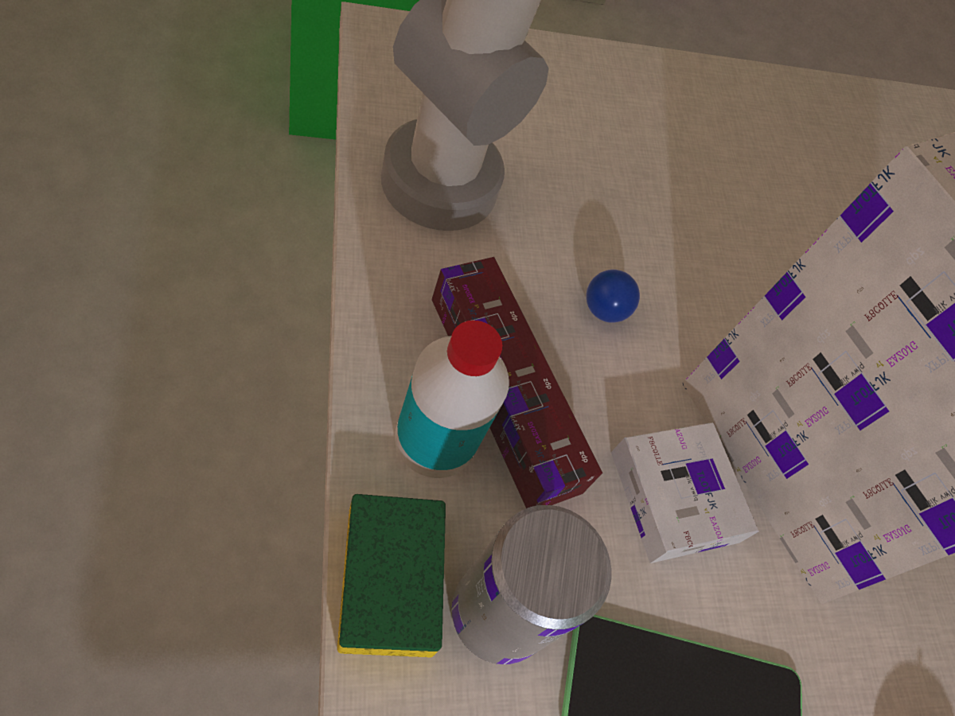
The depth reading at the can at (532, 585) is 41.6 cm.
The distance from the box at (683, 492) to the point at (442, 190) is 29.8 cm.
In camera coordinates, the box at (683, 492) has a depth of 56.7 cm.
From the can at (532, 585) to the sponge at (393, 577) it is 11.5 cm.
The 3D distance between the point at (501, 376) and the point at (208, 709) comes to 90.5 cm.
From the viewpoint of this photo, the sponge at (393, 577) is 49.6 cm away.
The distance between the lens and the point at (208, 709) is 114.1 cm.
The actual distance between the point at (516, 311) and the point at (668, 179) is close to 26.1 cm.
